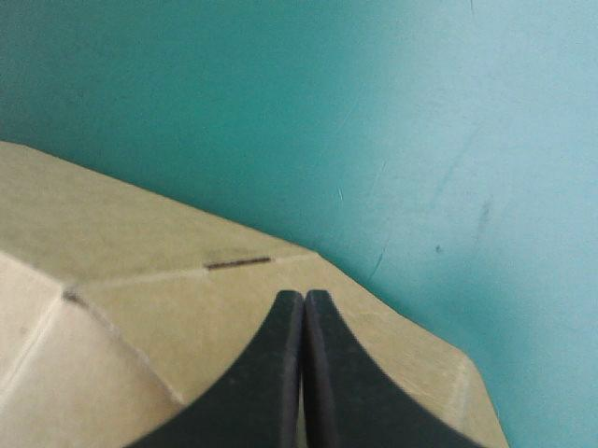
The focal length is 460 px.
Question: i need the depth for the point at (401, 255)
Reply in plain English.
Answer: Along the camera's viewing axis, the point at (401, 255) is 309mm out.

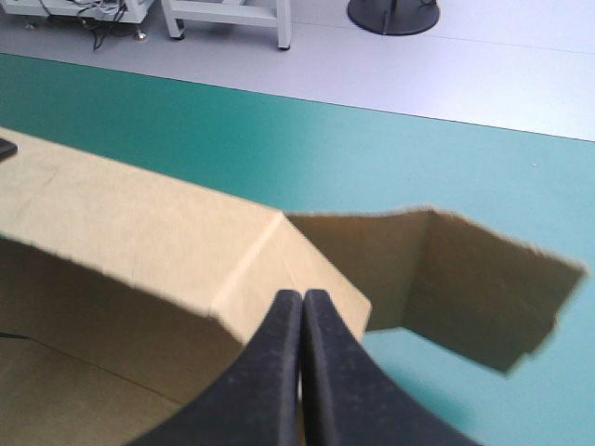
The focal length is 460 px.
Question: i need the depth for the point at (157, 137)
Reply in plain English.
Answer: Along the camera's viewing axis, the point at (157, 137) is 731mm out.

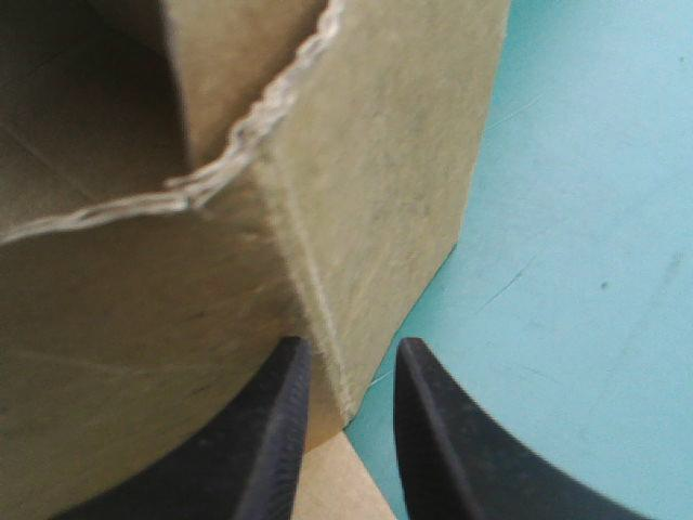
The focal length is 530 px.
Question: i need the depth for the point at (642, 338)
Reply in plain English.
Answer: Along the camera's viewing axis, the point at (642, 338) is 240mm out.

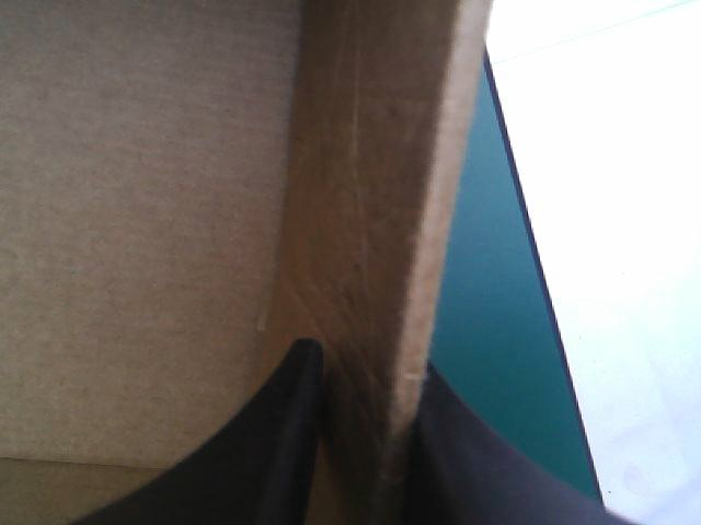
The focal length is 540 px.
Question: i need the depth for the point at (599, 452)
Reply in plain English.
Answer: Along the camera's viewing axis, the point at (599, 452) is 246mm out.

